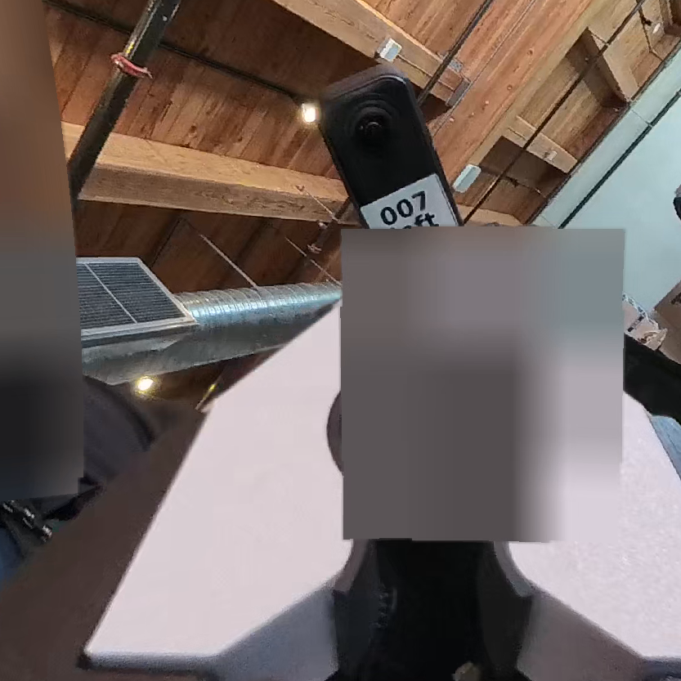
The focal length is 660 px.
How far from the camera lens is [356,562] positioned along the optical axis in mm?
74

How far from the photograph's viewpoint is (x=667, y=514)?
0.075 metres

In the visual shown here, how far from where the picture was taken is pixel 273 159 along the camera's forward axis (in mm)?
4591

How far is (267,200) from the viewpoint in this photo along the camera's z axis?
4330 millimetres

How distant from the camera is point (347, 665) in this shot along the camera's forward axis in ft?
0.257

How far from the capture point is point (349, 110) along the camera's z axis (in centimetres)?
28.5

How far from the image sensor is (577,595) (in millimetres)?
67

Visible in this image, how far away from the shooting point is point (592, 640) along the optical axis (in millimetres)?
63
